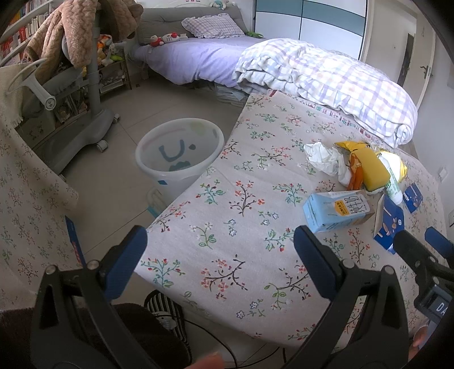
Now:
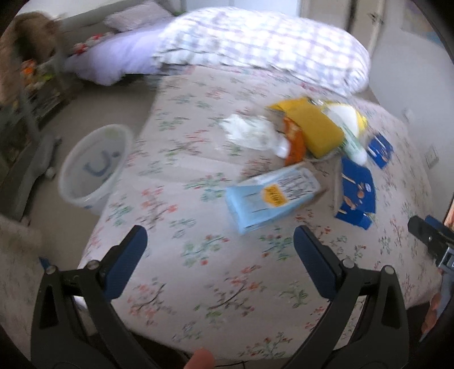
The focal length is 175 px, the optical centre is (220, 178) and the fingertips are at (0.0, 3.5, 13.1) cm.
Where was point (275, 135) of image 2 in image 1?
[344, 166]
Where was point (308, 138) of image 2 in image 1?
[365, 173]
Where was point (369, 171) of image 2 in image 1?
[402, 211]
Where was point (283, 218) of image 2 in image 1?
[340, 228]
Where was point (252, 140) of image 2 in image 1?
[327, 165]
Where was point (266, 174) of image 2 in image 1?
[336, 192]
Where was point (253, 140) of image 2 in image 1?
[328, 165]
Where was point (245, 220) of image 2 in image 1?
[322, 219]
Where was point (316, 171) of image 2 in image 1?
[367, 198]
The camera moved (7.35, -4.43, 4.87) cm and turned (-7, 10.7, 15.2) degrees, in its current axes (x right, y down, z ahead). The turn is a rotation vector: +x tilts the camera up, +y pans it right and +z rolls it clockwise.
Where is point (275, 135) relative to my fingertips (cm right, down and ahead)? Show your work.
In image 1: (344, 166)
Lens distortion: too large to triangulate
Estimated depth ≈ 22.2 cm
Right of the camera ≈ 7.4 cm
Down from the camera ≈ -5.8 cm
From the fingertips = (right, down, depth) - fingertips = (7.4, -5.8, 22.2) - (0.0, 3.5, 13.1) = (7.4, -9.3, 9.1) cm
Between the fingers? no
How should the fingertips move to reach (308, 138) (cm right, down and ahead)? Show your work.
In image 1: (365, 173)
Lens distortion: too large to triangulate
Estimated depth ≈ 21.6 cm
Right of the camera ≈ 12.2 cm
Down from the camera ≈ -5.6 cm
From the fingertips = (right, down, depth) - fingertips = (12.2, -5.6, 21.6) - (0.0, 3.5, 13.1) = (12.2, -9.1, 8.5) cm
Between the fingers? no
